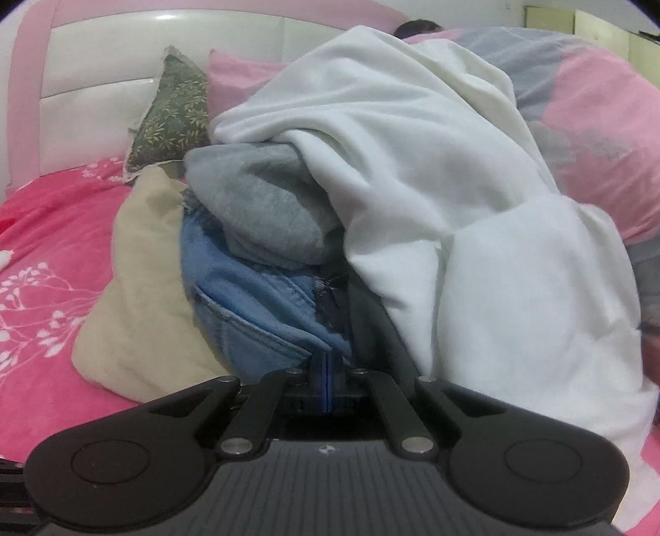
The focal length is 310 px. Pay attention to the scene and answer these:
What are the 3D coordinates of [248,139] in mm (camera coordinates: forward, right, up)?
(159, -45, 72)

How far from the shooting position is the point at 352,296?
14.7 cm

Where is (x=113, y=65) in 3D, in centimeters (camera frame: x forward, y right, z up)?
(47.1, -49.5, 48.0)

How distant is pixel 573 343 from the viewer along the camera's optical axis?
0.461ft

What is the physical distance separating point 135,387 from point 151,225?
5.25 inches

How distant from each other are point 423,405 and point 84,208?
1.670 ft

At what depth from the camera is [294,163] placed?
5.68 inches

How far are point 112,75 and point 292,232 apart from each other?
72.8cm

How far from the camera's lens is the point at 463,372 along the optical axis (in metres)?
0.12

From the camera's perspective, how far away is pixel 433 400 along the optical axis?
0.07 meters

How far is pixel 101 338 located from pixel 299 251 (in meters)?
0.15

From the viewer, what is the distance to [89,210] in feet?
1.17

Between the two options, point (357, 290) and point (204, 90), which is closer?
point (357, 290)

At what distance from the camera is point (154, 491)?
35 mm

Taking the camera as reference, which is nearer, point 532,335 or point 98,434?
point 98,434

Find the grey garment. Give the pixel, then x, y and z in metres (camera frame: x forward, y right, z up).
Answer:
(267, 213), at (0.153, -0.031, 0.028)

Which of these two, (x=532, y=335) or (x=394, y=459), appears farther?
(x=532, y=335)

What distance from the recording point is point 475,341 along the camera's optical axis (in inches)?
4.86
